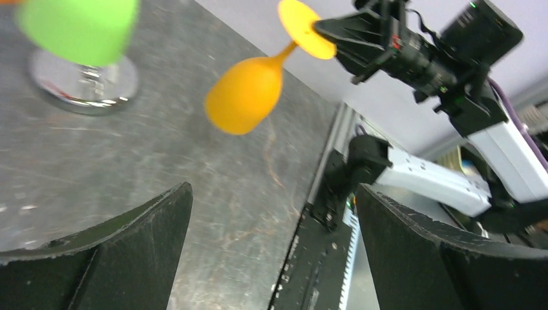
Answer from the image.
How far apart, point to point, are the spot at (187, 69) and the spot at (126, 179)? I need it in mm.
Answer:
273 mm
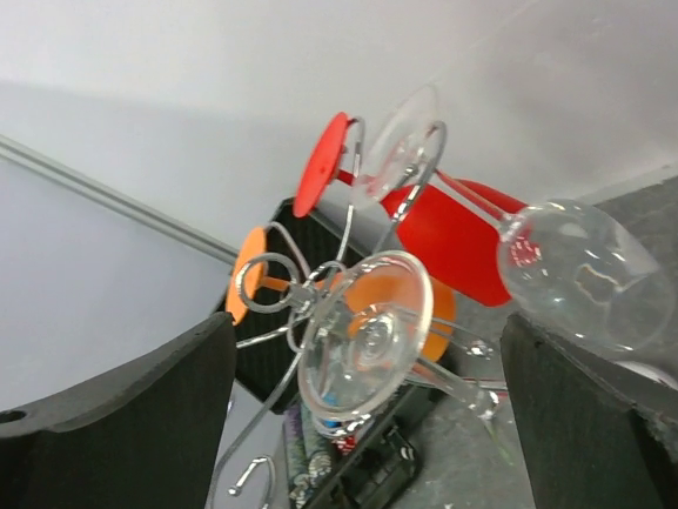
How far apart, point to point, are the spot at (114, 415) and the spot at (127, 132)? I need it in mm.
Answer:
807 mm
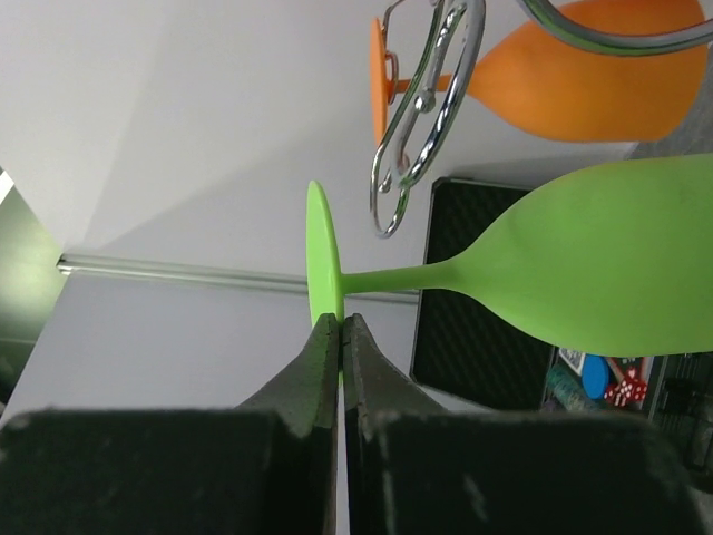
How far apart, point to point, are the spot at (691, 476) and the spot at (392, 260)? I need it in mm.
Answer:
568 mm
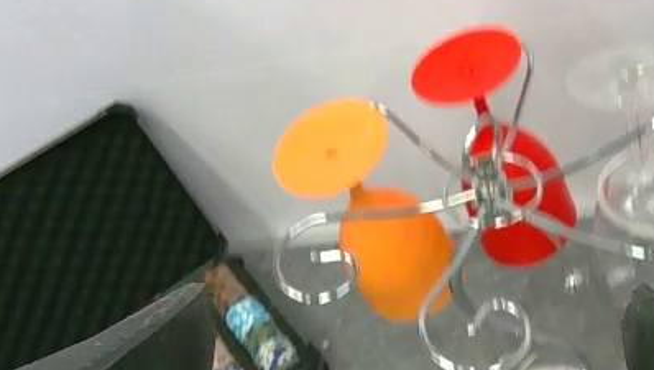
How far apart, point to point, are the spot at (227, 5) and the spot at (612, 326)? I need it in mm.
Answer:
492 mm
